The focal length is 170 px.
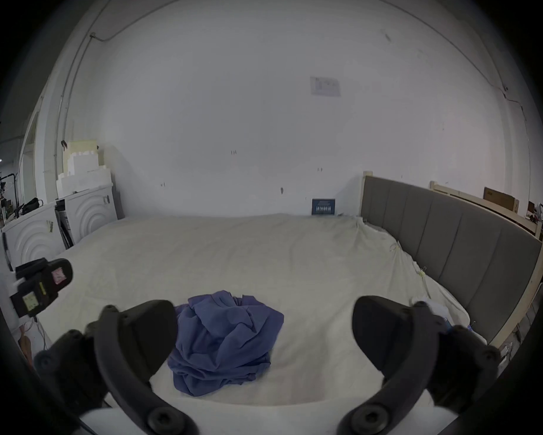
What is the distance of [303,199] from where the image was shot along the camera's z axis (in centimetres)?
119.7

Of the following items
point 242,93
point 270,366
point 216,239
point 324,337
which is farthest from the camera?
point 242,93

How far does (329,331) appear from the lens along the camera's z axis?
0.326 metres

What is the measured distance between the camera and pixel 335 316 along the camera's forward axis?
1.203 ft

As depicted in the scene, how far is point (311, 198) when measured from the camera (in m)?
1.190

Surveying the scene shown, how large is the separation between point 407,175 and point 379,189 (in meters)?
0.612

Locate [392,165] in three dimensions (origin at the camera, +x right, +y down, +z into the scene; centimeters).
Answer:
(97.3, -41.3, 107.9)

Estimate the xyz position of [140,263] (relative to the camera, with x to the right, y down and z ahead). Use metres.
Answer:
(-0.554, 0.194, 0.551)

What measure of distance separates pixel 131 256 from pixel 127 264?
68mm

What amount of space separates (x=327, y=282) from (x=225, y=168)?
1.003m

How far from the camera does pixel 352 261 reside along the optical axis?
58.2 cm

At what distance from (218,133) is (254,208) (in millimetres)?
610

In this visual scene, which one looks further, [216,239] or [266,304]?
[216,239]

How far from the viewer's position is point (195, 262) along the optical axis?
1.974 feet

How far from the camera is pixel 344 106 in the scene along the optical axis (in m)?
0.973

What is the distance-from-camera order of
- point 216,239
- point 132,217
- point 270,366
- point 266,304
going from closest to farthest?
point 270,366, point 266,304, point 216,239, point 132,217

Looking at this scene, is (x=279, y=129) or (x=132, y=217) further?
(x=132, y=217)

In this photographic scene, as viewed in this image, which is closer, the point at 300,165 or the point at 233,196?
the point at 300,165

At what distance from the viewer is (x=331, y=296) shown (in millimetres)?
431

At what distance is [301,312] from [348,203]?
1.006 meters

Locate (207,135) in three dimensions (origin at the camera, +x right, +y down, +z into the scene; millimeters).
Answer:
(-466, -599, 1072)

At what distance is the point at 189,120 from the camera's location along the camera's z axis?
3.385 feet

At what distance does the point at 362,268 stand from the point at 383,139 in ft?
3.524
